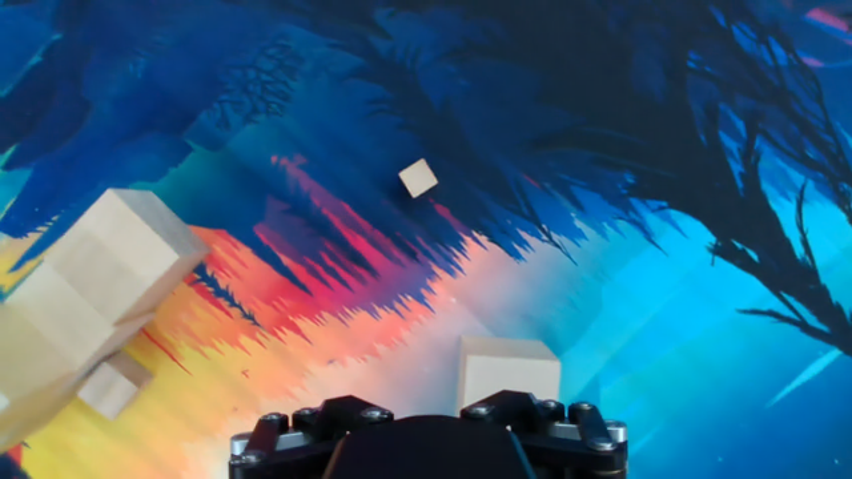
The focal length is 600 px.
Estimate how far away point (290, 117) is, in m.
0.424
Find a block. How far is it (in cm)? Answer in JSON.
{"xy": [513, 365], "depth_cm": 38.0}
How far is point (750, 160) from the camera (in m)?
0.436
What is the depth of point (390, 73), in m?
0.424
